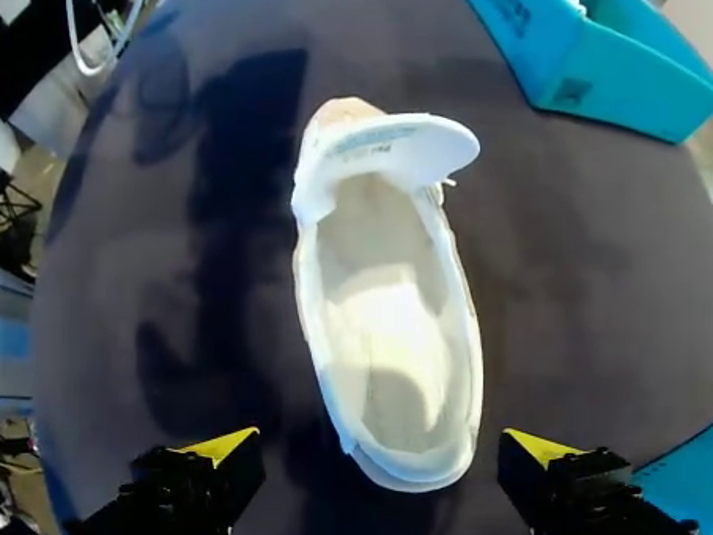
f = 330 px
Point (493, 334) sits 0.241 meters from the camera.
Looking through the camera, point (299, 354) is about 0.244 meters away.
The camera sees point (638, 361) at a depth of 0.223 meters.
Of the two, point (408, 88) and point (565, 211), the farther is point (408, 88).
The Euclidean distance from point (276, 488) to point (638, 361) measures 0.348 meters.
